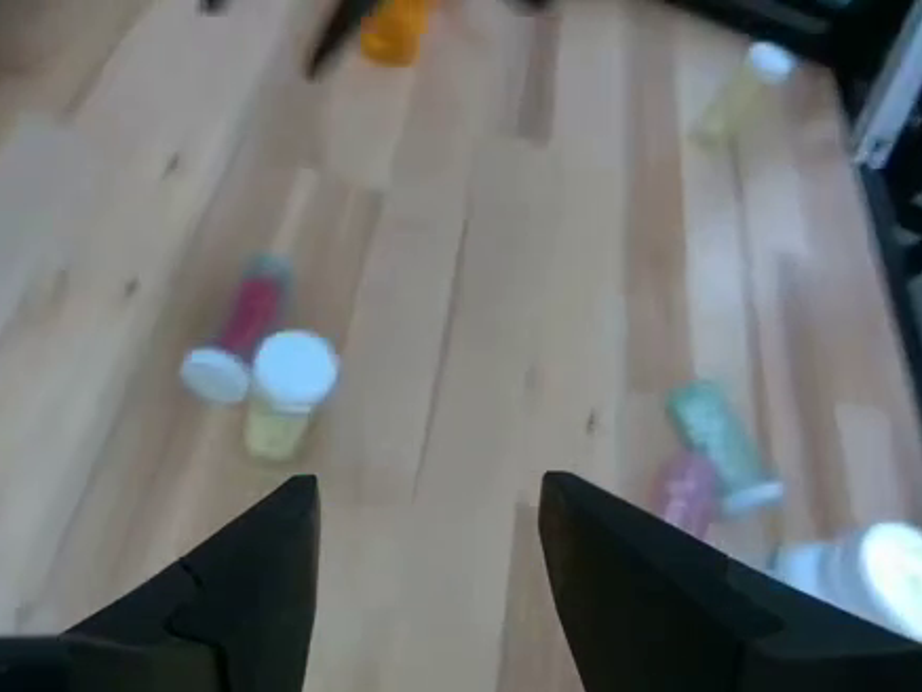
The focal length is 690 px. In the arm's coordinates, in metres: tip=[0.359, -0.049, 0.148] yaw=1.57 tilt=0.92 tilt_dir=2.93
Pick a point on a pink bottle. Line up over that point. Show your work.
Pink bottle: at (245, 325)
Spot straight below the gripper: (279, 664)
Offset right in the picture ≈ -0.025 m
Offset up in the picture ≈ 0.124 m
Picture right, in the arm's axes = (cos(yaw), sin(yaw)) = (cos(1.57), sin(1.57)) = (0.001, 1.000)
Picture up, in the arm's axes = (-sin(yaw), cos(yaw)) = (-1.000, 0.001)
Move = offset right · picture right + offset up · picture up = -0.025 · (0.001, 1.000) + 0.124 · (-1.000, 0.001) = (-0.124, -0.025) m
Target = tip + move = (0.359, -0.049) + (-0.124, -0.025) = (0.235, -0.074) m
Length of the move = √((-0.124)² + (-0.025)²) = 0.126 m
Lined up before moving (within 0.02 m)? 0.126 ≥ 0.02, so no
